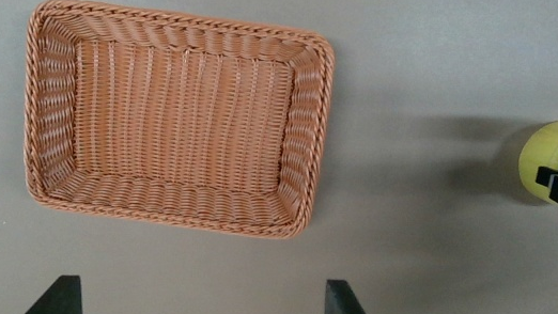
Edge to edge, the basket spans 24.5 cm.
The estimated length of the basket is 34.5 cm.
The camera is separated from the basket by 53.4 cm.
